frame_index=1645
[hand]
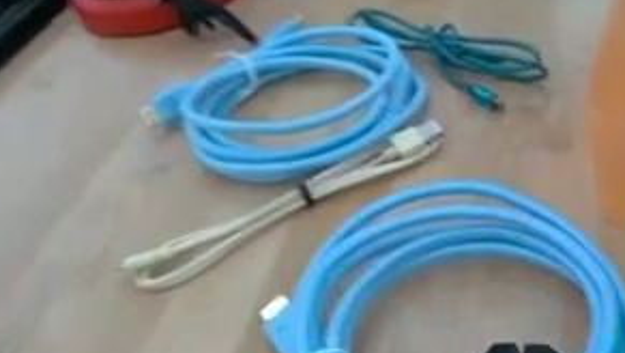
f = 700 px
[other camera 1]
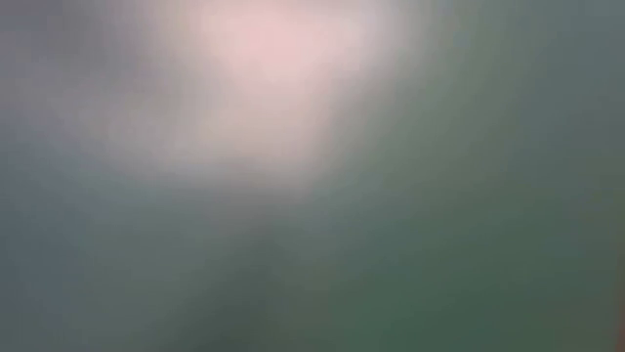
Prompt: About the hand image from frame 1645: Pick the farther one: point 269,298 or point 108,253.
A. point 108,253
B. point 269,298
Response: A

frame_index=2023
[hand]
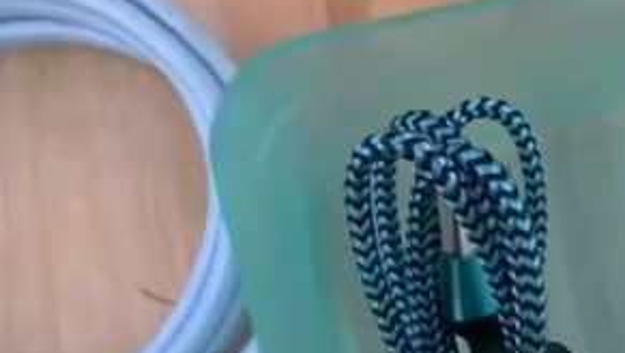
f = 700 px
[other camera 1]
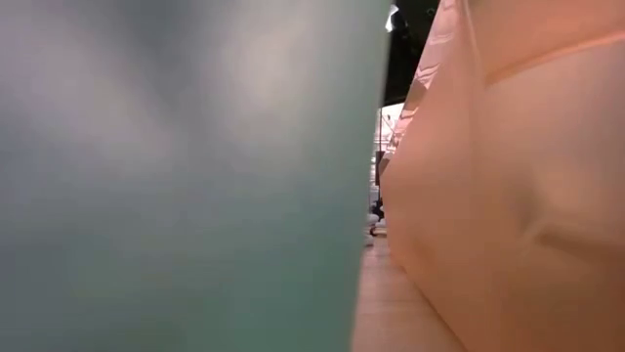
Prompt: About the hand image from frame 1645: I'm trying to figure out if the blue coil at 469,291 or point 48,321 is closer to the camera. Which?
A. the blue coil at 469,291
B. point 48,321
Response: A

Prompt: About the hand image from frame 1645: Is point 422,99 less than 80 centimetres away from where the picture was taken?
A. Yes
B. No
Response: A

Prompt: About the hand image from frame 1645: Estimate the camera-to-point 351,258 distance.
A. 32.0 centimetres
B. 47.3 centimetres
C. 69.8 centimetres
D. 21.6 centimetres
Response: A

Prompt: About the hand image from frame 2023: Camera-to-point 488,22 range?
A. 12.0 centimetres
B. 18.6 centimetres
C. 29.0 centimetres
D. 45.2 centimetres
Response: B

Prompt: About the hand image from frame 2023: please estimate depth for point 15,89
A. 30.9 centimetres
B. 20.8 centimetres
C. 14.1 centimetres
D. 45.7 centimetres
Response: B

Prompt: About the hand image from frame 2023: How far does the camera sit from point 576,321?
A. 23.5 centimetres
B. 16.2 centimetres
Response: B

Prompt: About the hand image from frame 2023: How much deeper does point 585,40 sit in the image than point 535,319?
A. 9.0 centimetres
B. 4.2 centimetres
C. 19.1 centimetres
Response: A

